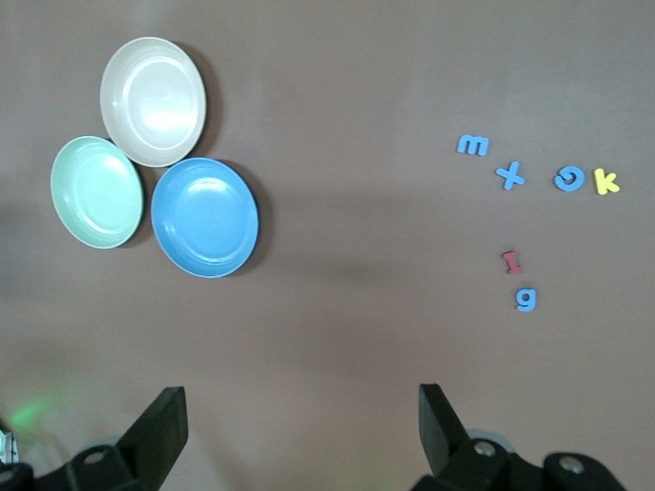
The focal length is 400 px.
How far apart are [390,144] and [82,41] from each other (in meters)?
0.561

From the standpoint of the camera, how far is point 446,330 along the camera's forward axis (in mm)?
594

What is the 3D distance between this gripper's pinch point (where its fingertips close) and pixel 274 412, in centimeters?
60.9

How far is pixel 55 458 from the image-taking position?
92.4 cm

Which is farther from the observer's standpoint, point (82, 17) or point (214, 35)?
point (82, 17)

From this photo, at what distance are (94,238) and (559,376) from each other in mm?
809

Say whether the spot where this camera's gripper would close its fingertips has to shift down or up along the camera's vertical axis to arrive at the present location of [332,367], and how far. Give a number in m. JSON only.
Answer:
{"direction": "down", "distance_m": 0.143}

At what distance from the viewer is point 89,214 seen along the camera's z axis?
0.736 metres

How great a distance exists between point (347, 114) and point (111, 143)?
41.4 cm

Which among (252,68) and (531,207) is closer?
(531,207)

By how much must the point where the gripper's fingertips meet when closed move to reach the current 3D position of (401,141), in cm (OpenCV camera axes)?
(11.2, -20.8, 39.3)

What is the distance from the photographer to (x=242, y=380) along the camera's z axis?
72.3 centimetres

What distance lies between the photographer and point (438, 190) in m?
0.556

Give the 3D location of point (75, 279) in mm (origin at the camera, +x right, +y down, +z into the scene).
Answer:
(-513, 66, 790)

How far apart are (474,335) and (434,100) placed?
34.0cm

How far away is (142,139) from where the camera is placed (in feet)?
2.208

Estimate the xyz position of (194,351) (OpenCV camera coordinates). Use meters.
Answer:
(-0.253, 0.195, 0.740)

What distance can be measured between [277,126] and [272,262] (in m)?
0.216

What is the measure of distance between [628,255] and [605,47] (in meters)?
0.258

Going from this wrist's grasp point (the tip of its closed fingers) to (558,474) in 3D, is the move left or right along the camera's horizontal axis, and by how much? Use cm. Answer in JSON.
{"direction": "right", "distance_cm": 6.5}

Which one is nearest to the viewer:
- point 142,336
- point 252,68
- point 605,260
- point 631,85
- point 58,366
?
point 631,85

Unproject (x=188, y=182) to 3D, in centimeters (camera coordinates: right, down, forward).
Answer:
(-23.5, -10.8, 65.8)

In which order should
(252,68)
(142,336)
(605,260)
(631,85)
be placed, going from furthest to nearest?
(142,336) > (252,68) > (605,260) > (631,85)

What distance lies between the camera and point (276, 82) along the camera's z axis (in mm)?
590

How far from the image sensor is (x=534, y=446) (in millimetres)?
592

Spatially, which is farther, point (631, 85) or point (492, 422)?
point (492, 422)

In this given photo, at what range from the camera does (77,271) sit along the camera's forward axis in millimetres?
784
